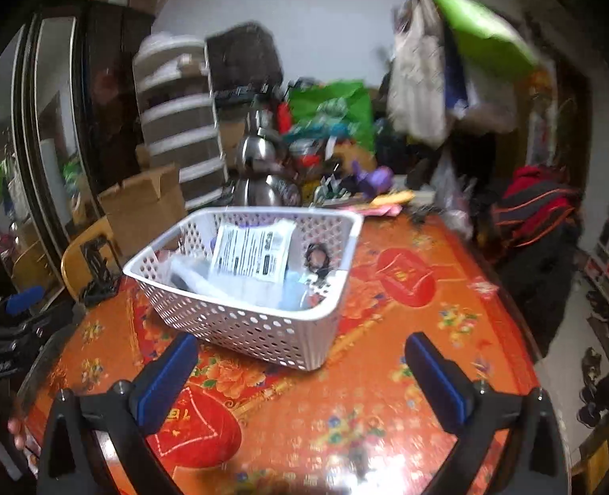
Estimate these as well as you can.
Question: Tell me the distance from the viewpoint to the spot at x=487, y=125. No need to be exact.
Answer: around 55 centimetres

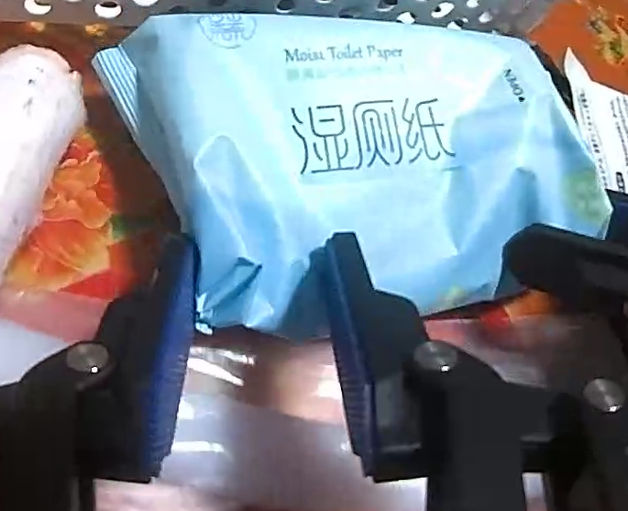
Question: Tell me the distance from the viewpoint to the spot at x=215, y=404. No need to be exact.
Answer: around 13 centimetres

